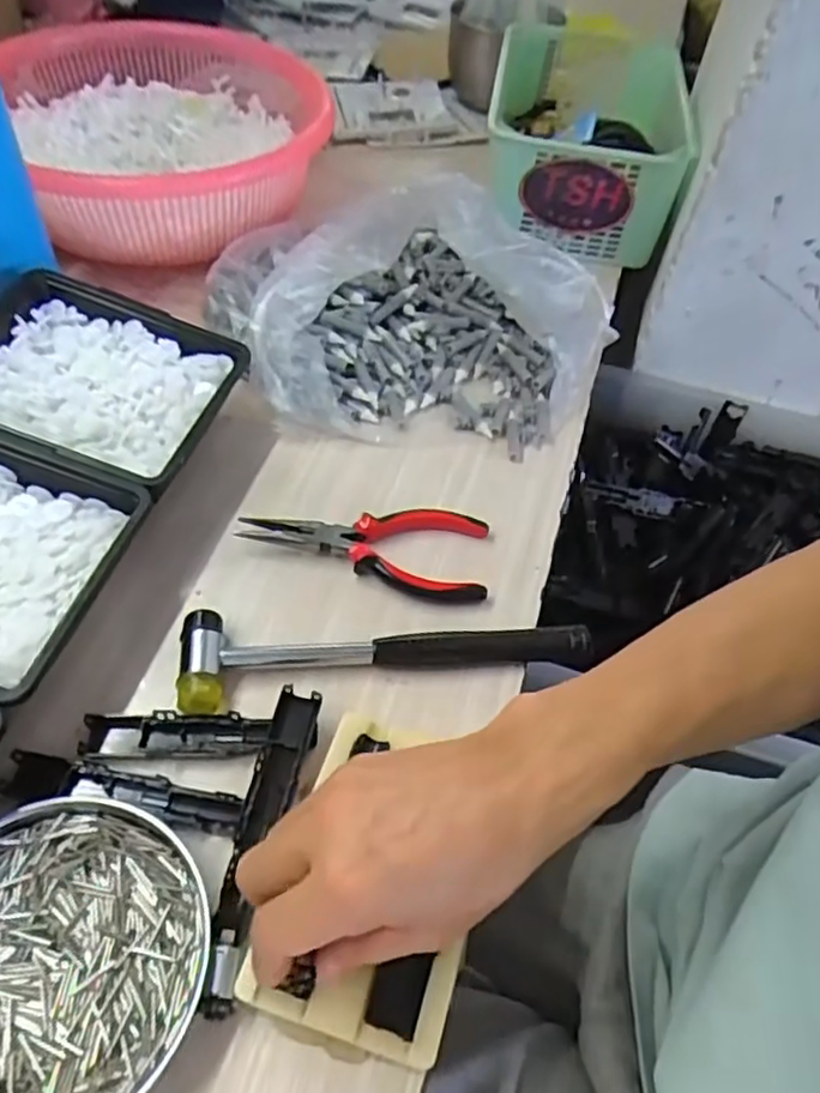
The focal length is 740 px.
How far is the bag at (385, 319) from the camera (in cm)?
55.5
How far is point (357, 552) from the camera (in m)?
0.471
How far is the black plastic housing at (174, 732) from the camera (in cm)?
39.4
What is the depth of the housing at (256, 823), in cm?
35.7
